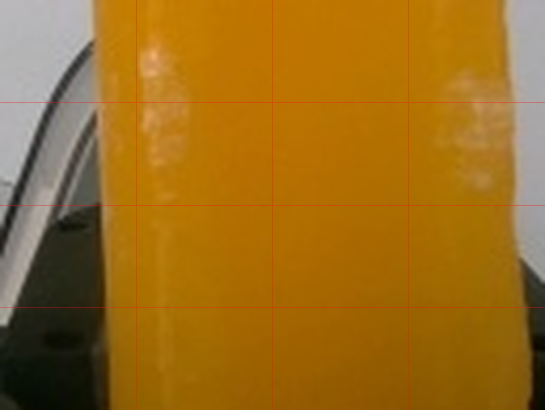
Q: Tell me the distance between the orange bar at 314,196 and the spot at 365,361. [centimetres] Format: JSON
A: {"answer_cm": 1.4}
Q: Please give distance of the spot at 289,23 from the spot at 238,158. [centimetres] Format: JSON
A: {"answer_cm": 1.2}
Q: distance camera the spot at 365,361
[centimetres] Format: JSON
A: {"answer_cm": 7.4}
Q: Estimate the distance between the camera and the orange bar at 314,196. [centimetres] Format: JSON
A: {"answer_cm": 7.6}
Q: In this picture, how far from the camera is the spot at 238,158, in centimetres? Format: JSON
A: {"answer_cm": 7.6}
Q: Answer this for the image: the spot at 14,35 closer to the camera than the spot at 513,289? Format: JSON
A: {"answer": false}
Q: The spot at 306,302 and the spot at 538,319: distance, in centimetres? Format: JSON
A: {"answer_cm": 2.9}
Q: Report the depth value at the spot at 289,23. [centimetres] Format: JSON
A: {"answer_cm": 7.8}
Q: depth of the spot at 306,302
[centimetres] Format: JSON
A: {"answer_cm": 7.5}
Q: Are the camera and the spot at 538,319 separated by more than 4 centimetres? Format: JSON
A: {"answer": true}
